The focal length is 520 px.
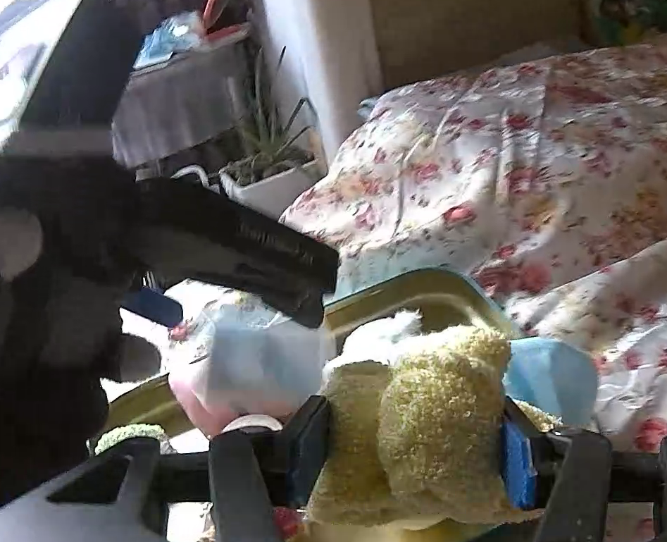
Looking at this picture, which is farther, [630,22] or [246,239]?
[630,22]

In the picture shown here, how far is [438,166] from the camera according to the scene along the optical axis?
0.434 meters

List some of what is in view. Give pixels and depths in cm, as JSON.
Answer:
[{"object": "dark glove", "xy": [11, 323], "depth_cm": 13.8}, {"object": "yellow plush toy", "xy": [434, 414], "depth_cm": 11.4}]

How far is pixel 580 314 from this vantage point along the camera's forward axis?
1.076 ft

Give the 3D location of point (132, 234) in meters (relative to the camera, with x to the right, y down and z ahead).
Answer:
(-0.066, -0.012, 0.163)

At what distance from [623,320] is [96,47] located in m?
0.345

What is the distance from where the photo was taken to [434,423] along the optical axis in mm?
113

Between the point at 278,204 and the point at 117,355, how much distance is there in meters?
0.548

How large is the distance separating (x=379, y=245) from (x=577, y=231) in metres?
0.157

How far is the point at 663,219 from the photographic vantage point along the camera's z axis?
0.359m

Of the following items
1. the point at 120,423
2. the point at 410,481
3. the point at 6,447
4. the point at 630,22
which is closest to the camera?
the point at 410,481

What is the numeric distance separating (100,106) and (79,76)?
0.039 feet

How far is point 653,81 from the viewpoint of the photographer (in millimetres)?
459

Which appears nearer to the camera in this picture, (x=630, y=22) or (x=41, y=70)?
(x=41, y=70)

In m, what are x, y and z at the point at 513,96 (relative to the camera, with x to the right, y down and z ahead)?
(0.158, -0.159, 0.438)

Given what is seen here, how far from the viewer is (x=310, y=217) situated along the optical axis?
0.537m

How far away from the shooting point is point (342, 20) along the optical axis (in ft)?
1.769

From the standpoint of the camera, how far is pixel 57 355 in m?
0.161
